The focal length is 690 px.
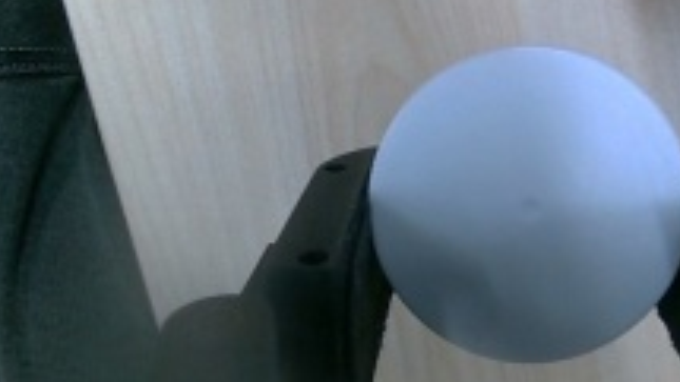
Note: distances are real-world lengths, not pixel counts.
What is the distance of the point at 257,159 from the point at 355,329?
106 millimetres

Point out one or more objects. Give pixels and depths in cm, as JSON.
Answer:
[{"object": "white bottle", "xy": [532, 200], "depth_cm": 7.9}]

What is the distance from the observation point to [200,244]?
185 millimetres

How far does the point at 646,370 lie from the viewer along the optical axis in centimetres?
16.3

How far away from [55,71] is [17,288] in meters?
0.084

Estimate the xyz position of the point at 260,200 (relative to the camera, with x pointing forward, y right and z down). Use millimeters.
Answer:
(179, -19, 2)

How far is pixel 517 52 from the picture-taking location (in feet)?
0.275

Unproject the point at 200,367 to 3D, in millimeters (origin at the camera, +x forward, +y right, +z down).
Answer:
(65, -12, 16)

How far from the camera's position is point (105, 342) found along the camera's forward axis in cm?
28.1

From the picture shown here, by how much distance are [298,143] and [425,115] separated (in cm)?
9.1

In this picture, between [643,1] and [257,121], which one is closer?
[643,1]

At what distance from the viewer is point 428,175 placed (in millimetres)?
83

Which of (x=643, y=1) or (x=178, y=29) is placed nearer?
(x=643, y=1)

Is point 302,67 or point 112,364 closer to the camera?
point 302,67

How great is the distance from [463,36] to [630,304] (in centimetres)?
9.4

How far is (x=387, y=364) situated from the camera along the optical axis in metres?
0.181

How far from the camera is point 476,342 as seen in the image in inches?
3.26

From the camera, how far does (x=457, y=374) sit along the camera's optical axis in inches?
6.94
